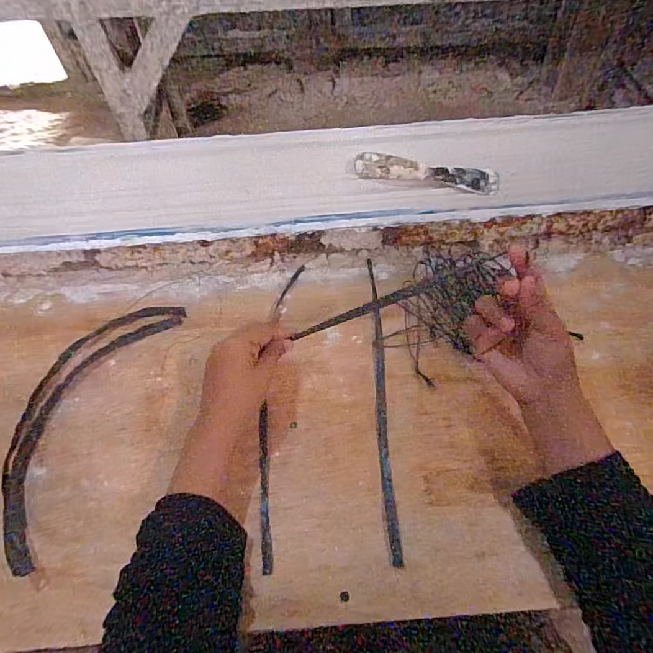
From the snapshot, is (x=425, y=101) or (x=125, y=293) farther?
(x=425, y=101)

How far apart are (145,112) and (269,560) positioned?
1417mm

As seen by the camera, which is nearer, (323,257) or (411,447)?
(411,447)

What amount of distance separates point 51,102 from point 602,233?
261.8 centimetres

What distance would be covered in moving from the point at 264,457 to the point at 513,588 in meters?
0.240

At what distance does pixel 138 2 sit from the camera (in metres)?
1.132

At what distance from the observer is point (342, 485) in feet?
1.383

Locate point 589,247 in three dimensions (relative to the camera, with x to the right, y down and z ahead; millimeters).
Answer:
(337, -100, 574)

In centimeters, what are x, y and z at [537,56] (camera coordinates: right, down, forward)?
(97.8, -125.1, 207.6)

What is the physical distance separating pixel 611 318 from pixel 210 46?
7.347 feet

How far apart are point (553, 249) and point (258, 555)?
0.495 m

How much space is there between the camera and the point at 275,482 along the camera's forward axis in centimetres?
42.2

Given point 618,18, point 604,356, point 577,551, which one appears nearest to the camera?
point 577,551

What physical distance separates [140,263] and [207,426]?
26.4 centimetres

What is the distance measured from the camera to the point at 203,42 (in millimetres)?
2098

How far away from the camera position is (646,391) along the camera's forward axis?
46.4 cm

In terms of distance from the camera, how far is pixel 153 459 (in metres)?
0.440

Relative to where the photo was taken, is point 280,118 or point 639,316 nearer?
point 639,316

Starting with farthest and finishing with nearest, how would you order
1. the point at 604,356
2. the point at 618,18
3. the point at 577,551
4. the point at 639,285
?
1. the point at 618,18
2. the point at 639,285
3. the point at 604,356
4. the point at 577,551

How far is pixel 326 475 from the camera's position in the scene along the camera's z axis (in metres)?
0.426

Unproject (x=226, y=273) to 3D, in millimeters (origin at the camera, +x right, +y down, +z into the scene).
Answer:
(-127, -67, 567)

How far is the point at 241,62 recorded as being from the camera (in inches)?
85.81

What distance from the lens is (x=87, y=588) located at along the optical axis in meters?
0.377
